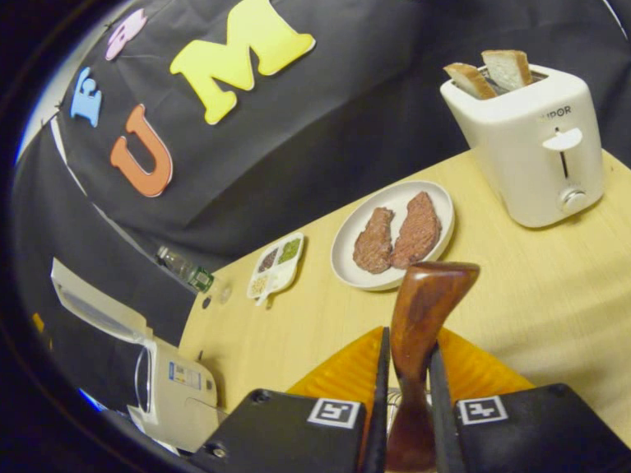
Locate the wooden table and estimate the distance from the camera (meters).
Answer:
(610, 311), 0.105 meters

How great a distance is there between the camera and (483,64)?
0.35 metres

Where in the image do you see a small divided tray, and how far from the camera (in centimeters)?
(275,263), 56.5 centimeters

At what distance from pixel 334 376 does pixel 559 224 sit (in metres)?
0.28

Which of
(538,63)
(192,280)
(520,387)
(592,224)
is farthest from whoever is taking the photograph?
(192,280)

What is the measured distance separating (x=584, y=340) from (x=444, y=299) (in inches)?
7.00

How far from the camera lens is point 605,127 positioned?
28.7cm

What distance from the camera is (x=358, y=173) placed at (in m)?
0.62

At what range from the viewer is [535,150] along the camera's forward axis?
0.15m

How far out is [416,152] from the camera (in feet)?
1.78

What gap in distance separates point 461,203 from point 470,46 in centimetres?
39.6

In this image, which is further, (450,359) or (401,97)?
(401,97)

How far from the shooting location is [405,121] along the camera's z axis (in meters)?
0.50

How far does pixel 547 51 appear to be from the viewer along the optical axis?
251 millimetres

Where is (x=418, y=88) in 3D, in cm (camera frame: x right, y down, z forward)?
(18.9, -35.3, 44.2)

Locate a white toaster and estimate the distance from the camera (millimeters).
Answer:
(536, 147), 144 millimeters

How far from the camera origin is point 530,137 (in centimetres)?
14.1

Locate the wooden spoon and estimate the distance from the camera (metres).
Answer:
[429,303], 0.089 metres

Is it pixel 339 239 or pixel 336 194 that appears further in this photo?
pixel 336 194

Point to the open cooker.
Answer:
(178, 394)

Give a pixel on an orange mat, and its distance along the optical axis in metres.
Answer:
(342, 368), 0.102 metres

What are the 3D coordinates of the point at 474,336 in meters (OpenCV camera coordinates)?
(0.141, 0.111, 0.201)

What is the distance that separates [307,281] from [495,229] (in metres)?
0.32
